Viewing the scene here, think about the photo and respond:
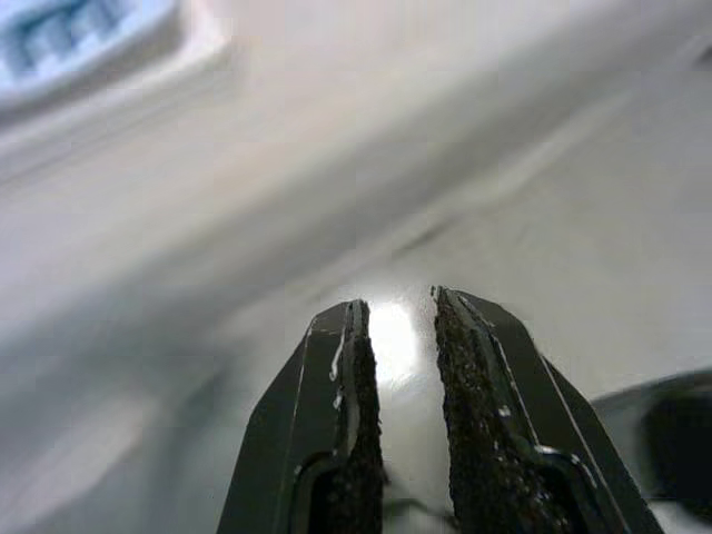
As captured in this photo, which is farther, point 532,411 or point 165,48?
point 165,48

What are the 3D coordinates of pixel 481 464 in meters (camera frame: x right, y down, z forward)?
(0.019, 0.031, 0.071)

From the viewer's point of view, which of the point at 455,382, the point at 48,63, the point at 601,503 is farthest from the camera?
the point at 48,63

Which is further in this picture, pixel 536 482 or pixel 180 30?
pixel 180 30

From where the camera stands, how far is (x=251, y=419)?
0.069 m

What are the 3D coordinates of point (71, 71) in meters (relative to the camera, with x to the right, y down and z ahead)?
(-0.127, -0.089, 0.201)

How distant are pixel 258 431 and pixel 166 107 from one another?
189 mm

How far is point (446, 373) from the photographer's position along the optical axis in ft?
0.358

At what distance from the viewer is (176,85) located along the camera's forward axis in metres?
0.210

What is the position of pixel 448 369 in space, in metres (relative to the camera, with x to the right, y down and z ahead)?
(0.021, 0.023, 0.103)

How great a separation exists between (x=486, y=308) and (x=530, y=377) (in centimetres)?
2.1

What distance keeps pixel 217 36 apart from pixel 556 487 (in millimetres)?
228

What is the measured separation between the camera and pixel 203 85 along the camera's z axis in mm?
212

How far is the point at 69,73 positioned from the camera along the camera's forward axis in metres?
0.201

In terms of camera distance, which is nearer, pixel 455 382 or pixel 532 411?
pixel 532 411

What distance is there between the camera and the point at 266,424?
6.7 centimetres

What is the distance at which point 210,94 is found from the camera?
214 mm

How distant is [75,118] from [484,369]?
21.3 cm

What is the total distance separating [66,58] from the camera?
20.1 cm

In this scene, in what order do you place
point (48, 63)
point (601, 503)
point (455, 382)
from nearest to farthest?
point (601, 503), point (455, 382), point (48, 63)

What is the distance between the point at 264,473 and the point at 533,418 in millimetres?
38

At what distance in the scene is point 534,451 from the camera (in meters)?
0.060

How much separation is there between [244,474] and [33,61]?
8.73 inches
